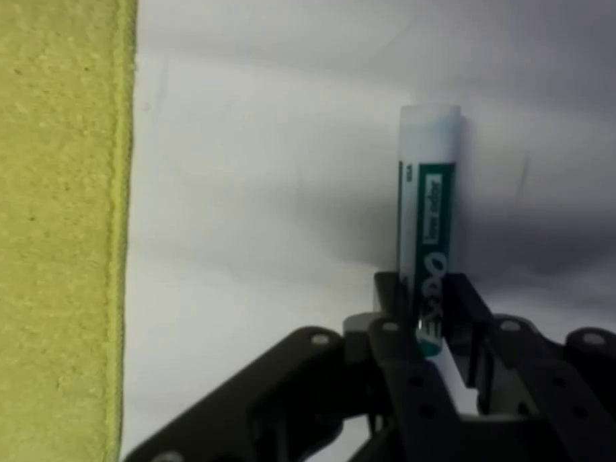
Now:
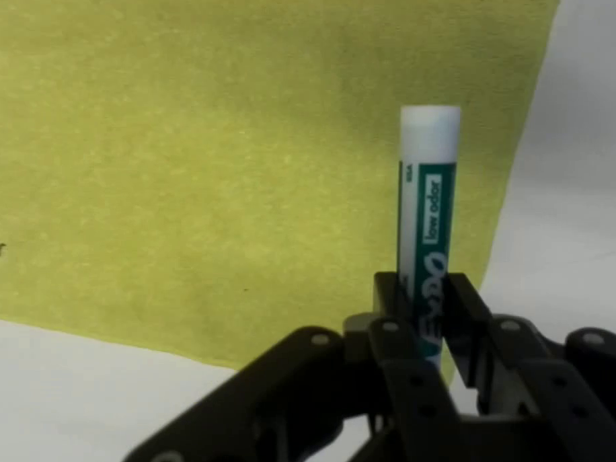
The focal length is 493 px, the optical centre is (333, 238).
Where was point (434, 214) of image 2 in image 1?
moved
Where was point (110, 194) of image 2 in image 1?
out of view
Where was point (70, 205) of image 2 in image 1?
out of view
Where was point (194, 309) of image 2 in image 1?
out of view
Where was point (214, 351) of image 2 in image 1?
out of view
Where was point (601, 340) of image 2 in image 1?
on the gripper
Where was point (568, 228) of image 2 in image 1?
[217, 368]
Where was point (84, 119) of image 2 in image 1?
out of view
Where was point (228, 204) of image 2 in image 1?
out of view
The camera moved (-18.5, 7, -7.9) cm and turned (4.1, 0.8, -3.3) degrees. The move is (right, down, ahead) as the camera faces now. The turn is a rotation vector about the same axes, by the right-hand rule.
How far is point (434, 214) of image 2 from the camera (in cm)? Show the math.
In image 1: it moved, so can't triangulate
Depth by eye ≈ 15.3 cm
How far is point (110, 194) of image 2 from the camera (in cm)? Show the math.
In image 1: out of view, so can't triangulate
Depth by eye ≈ 29.3 cm
